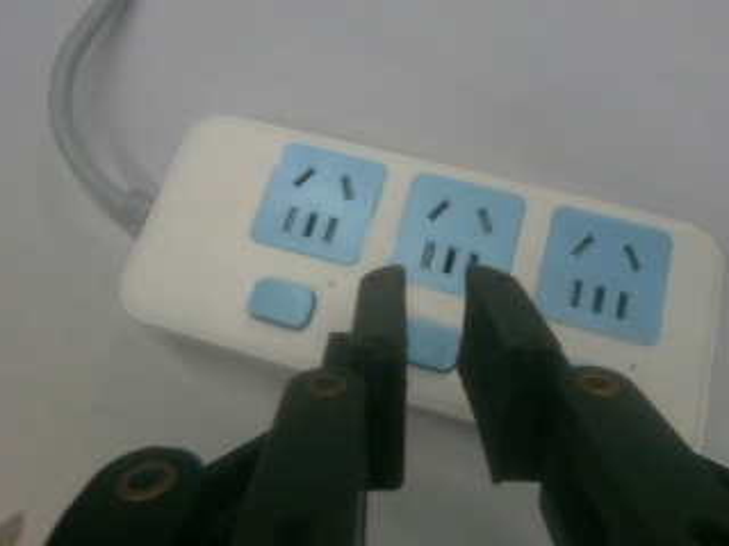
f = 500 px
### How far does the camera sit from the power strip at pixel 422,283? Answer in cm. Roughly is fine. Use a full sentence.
Relative to the camera, the power strip at pixel 422,283 sits at a depth of 14 centimetres.

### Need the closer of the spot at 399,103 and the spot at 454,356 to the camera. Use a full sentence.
Comparing how far the spot at 399,103 and the spot at 454,356 are from the camera, the nearer is the spot at 454,356.

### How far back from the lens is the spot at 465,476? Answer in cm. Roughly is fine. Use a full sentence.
The camera sees the spot at 465,476 at a depth of 15 centimetres.

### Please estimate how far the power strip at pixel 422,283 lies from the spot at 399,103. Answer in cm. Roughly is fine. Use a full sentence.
The power strip at pixel 422,283 and the spot at 399,103 are 9 centimetres apart.

